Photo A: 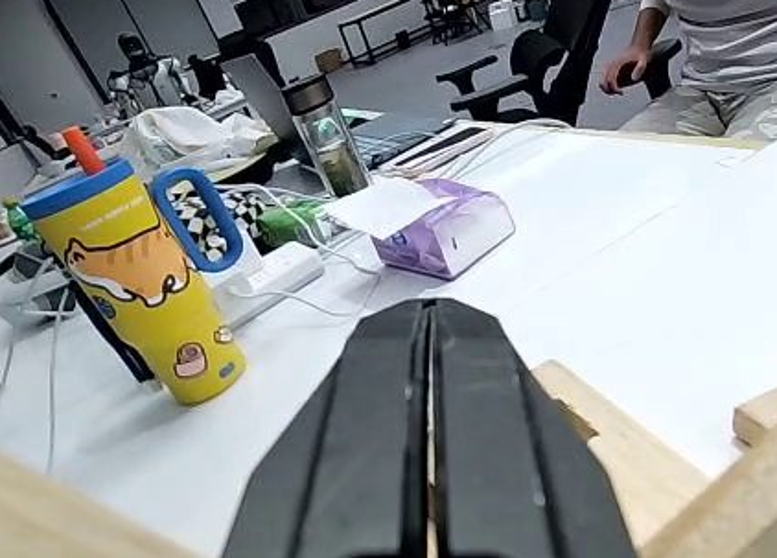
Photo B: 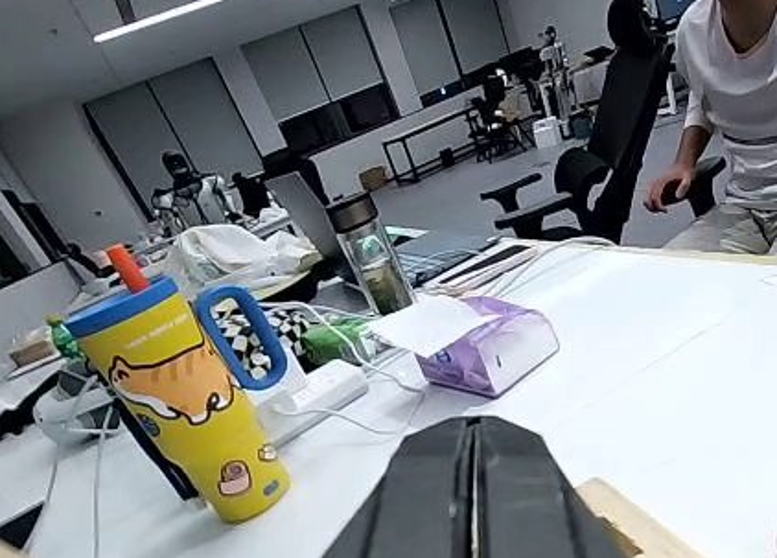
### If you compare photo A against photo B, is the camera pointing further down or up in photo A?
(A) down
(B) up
(A)

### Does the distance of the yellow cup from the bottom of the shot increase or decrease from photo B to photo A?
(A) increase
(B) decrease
(A)

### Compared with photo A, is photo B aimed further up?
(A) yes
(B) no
(A)

